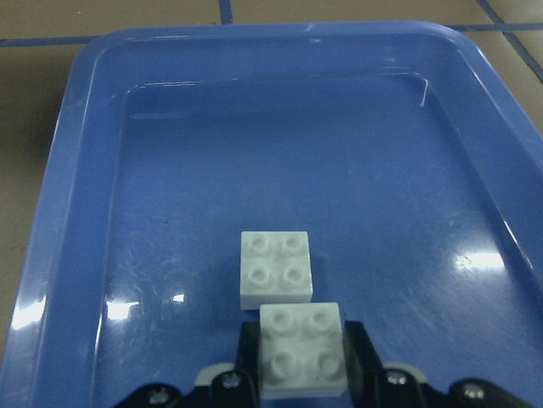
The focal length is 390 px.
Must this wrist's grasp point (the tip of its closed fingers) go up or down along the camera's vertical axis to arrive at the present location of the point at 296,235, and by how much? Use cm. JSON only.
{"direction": "up", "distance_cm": 4.3}

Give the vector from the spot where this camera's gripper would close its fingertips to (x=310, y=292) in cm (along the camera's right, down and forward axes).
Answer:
(0.5, -1.8, 1.5)

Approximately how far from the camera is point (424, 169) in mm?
245

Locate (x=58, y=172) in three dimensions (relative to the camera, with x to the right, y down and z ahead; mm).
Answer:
(-104, -15, 192)

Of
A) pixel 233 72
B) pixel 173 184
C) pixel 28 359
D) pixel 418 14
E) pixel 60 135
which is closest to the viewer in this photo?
pixel 28 359

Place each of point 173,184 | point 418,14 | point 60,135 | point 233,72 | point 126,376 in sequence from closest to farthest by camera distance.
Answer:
1. point 126,376
2. point 60,135
3. point 173,184
4. point 233,72
5. point 418,14

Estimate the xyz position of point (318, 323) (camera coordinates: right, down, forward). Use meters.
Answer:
(0.018, 0.047, 0.157)

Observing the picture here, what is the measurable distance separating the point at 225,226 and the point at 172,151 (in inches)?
2.51

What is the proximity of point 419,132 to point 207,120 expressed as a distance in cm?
14.2

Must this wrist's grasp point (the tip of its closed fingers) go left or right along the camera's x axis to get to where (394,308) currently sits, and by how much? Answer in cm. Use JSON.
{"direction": "right", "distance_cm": 4.7}

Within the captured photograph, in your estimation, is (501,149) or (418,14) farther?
(418,14)

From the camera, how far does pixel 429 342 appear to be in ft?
0.60

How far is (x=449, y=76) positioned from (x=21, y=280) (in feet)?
0.93

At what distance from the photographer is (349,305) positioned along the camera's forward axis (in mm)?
193

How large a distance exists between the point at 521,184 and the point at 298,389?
16.8cm

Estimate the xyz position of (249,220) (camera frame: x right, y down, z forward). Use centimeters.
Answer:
(-1.3, 0.9, 21.8)

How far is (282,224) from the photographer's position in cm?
21.7

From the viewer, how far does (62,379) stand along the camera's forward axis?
15.3 centimetres

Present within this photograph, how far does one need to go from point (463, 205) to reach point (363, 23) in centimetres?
14.6

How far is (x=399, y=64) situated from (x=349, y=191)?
12.6 centimetres

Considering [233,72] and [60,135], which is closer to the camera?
[60,135]

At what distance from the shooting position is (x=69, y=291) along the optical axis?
169 mm

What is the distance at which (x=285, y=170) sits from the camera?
0.24m

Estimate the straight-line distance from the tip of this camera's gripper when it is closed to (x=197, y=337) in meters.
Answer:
0.05

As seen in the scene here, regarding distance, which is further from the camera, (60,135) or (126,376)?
(60,135)

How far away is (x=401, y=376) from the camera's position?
0.11 m

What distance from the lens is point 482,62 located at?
262mm
